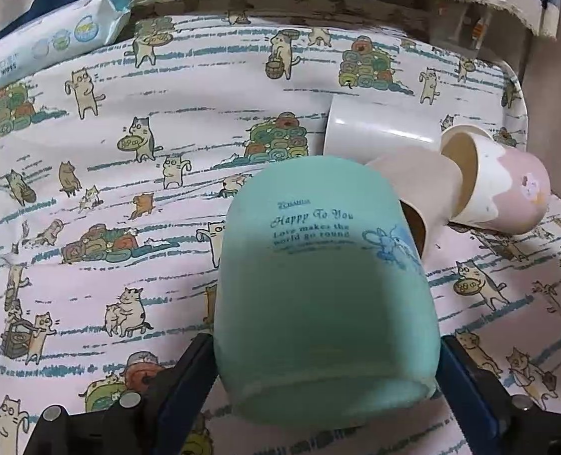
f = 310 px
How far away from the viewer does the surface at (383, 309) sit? about 0.080m
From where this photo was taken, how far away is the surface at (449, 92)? about 0.351m
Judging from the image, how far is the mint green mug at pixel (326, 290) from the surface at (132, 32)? about 0.383m
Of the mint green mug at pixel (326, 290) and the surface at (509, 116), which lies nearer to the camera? the mint green mug at pixel (326, 290)
